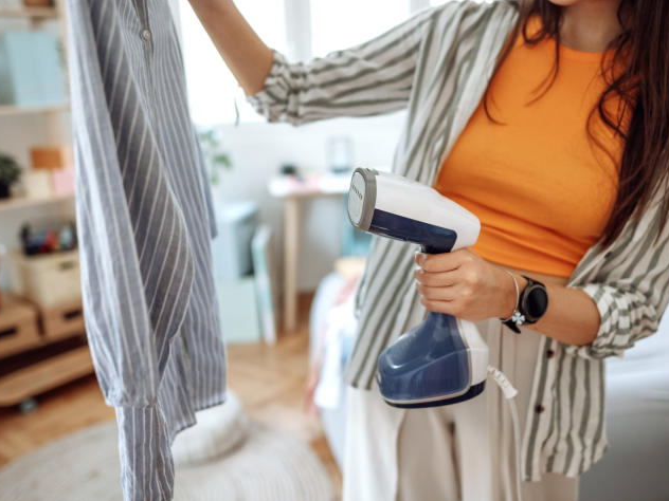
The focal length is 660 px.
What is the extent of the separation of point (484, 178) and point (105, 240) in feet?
1.62

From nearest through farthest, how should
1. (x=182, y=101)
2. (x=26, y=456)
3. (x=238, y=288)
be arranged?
(x=182, y=101), (x=26, y=456), (x=238, y=288)

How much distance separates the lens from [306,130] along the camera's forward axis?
316 cm

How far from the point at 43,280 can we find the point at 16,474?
0.71 m

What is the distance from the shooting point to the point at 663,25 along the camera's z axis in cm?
80

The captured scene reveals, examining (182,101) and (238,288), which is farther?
(238,288)

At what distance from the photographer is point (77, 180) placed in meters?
0.58

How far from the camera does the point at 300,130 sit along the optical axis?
3.17 metres

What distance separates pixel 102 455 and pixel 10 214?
1164mm

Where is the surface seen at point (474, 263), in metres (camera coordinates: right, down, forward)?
(0.16, 0.02, 0.74)

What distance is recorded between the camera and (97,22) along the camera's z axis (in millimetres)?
572

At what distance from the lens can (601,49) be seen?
858mm

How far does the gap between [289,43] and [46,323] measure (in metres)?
1.33

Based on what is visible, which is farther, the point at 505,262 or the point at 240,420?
the point at 240,420

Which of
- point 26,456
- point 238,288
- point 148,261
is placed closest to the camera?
point 148,261

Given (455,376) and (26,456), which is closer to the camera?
(455,376)

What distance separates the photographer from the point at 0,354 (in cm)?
229

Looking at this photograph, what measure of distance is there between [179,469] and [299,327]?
3.68ft

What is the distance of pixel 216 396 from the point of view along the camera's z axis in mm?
843

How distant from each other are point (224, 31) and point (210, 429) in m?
1.39

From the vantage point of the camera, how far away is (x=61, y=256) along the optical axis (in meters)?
2.42

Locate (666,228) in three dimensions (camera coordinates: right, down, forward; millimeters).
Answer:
(413, -27, 826)

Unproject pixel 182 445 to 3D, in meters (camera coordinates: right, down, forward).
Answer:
(-0.45, 0.58, 1.92)
